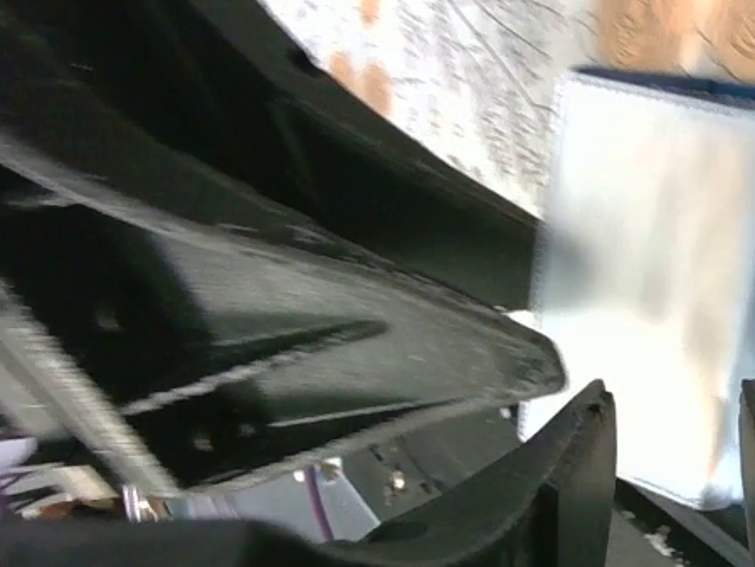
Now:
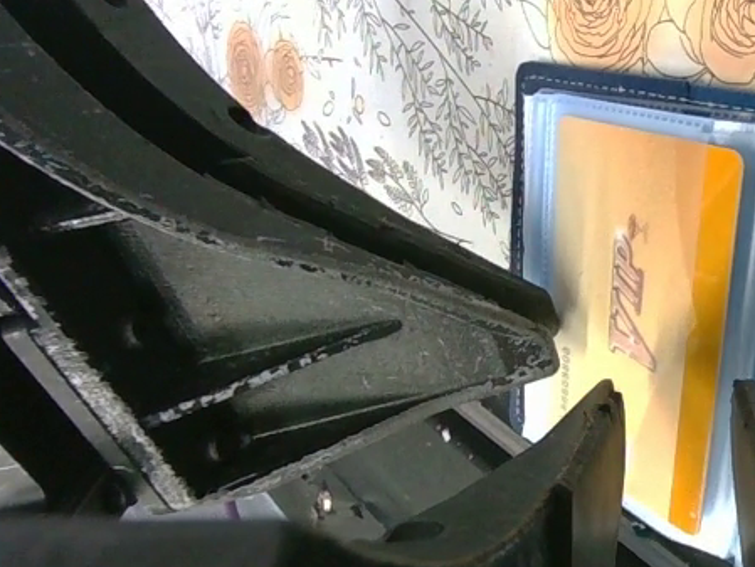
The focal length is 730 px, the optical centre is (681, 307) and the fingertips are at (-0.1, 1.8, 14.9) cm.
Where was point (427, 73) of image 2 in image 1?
[495, 87]
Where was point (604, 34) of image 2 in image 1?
[642, 45]
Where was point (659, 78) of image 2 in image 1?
[687, 79]
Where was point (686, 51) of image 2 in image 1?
[710, 55]
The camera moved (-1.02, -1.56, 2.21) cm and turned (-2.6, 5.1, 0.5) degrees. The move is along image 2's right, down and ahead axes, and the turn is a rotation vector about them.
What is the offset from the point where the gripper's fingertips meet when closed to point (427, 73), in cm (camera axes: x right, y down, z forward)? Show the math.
In image 1: (495, 87)
Lens distortion: small
With the camera's turn undone = (495, 87) rotated by (2.6, -5.1, -0.5) degrees = (418, 46)
Shift in y = 46 - 73 = -27 px
Pixels from centre = 46 - 307 = -261 px
Depth = (focal length * move down - pixels from centre * move ahead) / shift = (730 * (-1.56) - (-261) * 2.21) / (-27) = (-1138.8 - (-576.81)) / (-27) = -561.99 / (-27) = 20.8 cm
Right of the camera = (x - centre x) * depth / focal length = (427 - 681) * 20.8 / 730 = -7.2 cm
Down from the camera = (y - centre y) * depth / focal length = (73 - 307) * 20.8 / 730 = -6.7 cm
Offset = (right, down, depth) - fingertips = (-7.2, -6.7, 20.8) - (-0.1, 1.8, 14.9) = (-7.1, -8.5, 5.9) cm
Between the fingers? no
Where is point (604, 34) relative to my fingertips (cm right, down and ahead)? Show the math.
In image 1: (642, 45)
Lens distortion: small
With the camera's turn undone = (642, 45) rotated by (2.6, -5.1, -0.5) degrees = (573, 5)
Shift in x = 573 - 604 = -31 px
Pixels from centre = 573 - 681 = -108 px
Depth = (focal length * move right - pixels from centre * move ahead) / shift = (730 * (-1.02) - (-108) * 2.21) / (-31) = (-744.6 - (-238.68)) / (-31) = -505.92 / (-31) = 16.3 cm
Right of the camera = (x - centre x) * depth / focal length = (604 - 681) * 16.3 / 730 = -1.7 cm
Down from the camera = (y - centre y) * depth / focal length = (34 - 307) * 16.3 / 730 = -6.1 cm
Offset = (right, down, depth) - fingertips = (-1.7, -6.1, 16.3) - (-0.1, 1.8, 14.9) = (-1.6, -7.9, 1.4) cm
Between the fingers? no
